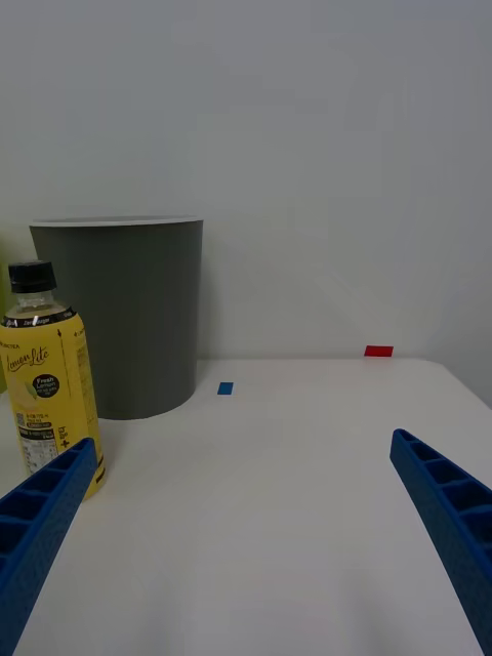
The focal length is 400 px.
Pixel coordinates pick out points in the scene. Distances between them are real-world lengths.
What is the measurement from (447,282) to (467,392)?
0.17 metres

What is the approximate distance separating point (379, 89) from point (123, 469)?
1.808ft

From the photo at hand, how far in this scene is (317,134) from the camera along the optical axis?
1.762 ft

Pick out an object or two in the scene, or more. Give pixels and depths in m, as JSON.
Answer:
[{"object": "gray bin", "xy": [128, 314], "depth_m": 0.430}, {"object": "yellow-labelled bottle", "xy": [46, 384], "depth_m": 0.305}]

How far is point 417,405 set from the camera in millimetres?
505

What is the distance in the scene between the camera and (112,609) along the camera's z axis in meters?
0.26

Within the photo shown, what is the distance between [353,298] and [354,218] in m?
0.12

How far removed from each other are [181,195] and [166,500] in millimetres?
401

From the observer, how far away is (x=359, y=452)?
0.41 metres

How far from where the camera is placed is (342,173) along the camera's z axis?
0.55 metres

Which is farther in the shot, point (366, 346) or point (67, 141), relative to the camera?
point (366, 346)

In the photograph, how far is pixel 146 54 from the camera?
0.50 m

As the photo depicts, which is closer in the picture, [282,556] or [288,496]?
[282,556]

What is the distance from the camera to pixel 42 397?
1.005 feet

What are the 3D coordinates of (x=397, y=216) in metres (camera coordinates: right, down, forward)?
(0.219, -0.161, 0.574)

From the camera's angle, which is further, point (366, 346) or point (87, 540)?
point (366, 346)

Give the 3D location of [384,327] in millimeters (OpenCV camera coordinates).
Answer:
(221, -2, 633)

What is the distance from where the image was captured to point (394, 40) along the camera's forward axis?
1.632 ft
